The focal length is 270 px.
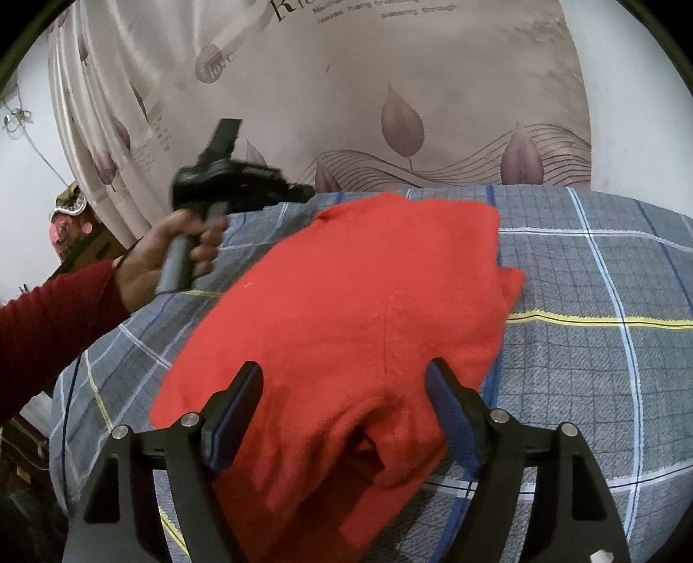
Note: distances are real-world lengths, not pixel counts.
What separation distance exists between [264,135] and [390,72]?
24.0 centimetres

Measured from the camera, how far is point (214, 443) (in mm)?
61

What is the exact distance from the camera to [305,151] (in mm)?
368

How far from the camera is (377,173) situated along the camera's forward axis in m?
0.343

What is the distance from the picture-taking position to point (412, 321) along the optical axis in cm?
13.4

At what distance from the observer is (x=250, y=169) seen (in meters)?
0.250

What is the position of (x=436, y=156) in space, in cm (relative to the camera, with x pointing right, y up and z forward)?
(11.2, 16.9, 28.3)

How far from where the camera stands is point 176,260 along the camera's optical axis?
0.233 m

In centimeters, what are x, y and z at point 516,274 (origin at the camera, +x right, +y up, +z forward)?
(11.7, 1.4, 15.6)

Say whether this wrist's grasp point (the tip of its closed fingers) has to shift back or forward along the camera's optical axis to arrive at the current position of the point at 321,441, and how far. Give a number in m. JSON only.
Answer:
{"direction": "back", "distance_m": 0.029}

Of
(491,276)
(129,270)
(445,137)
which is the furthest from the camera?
(445,137)

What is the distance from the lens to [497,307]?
131 millimetres

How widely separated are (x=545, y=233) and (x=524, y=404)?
174mm

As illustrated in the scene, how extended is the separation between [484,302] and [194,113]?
1.816 feet

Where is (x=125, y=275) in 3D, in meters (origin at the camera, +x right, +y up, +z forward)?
(-0.243, 0.021, 0.222)

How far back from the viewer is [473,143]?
0.252 m

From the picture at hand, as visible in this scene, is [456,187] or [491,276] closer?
[491,276]

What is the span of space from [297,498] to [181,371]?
0.133 meters

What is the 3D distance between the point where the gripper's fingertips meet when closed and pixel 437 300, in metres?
0.059

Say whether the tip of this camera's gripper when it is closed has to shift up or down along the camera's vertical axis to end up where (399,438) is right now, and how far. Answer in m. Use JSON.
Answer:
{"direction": "down", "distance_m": 0.023}

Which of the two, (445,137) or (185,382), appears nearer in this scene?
(185,382)

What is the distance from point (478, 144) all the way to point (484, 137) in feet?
0.037

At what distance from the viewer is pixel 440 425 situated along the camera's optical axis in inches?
3.55

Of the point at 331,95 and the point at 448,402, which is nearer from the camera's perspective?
the point at 448,402

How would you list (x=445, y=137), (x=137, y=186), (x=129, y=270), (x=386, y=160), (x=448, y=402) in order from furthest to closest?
(x=137, y=186) → (x=386, y=160) → (x=445, y=137) → (x=129, y=270) → (x=448, y=402)

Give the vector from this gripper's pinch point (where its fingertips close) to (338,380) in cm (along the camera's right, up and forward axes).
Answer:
(-0.4, -0.4, -0.7)

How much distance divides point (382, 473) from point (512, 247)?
0.209 m
